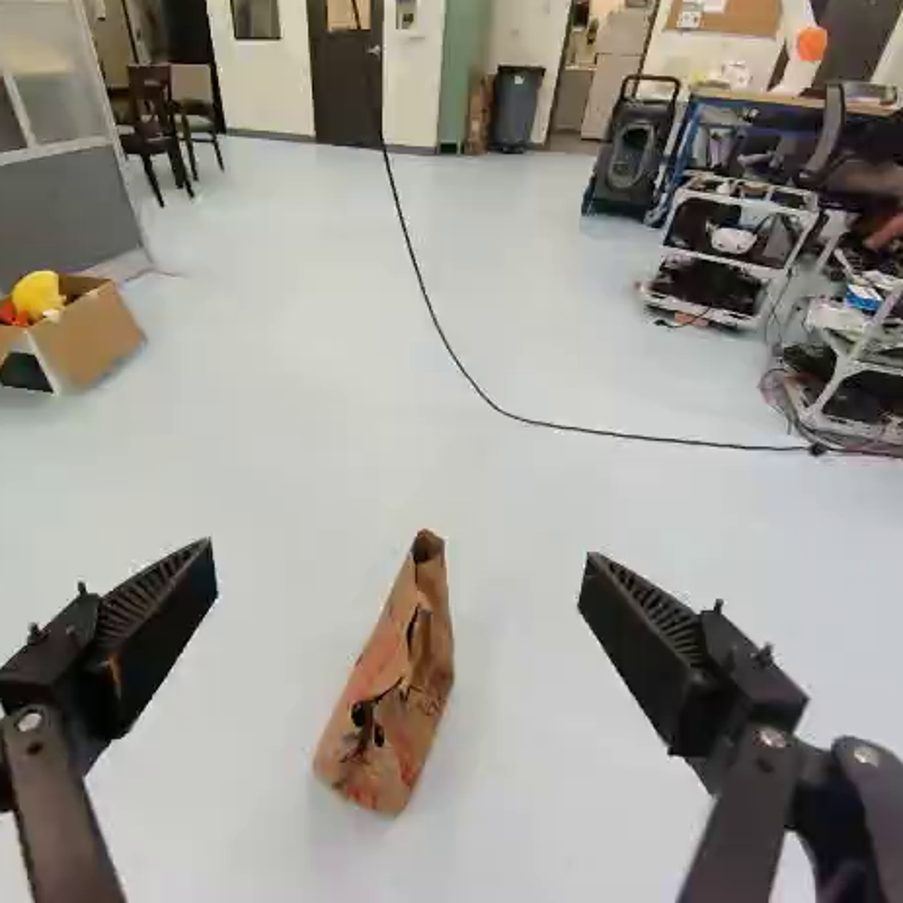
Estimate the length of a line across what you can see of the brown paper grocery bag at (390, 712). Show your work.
Physical span ≈ 39.3 cm
Edges: (351, 798), (448, 587)
Apparent span = √((448 - 351)² + (798 - 587)²) = 232 px
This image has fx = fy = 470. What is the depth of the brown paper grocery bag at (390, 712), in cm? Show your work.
Depth = focal length · physical span / apparent span = 470 · 39.3 / 232 = 79.6 cm
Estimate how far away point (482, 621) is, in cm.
109.3
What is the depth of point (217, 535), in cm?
127.6
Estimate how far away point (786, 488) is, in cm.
145.6
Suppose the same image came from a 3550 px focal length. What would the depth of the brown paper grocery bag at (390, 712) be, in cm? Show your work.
Depth = focal length · physical span / apparent span = 3550 · 39.3 / 232 = 601.4 cm
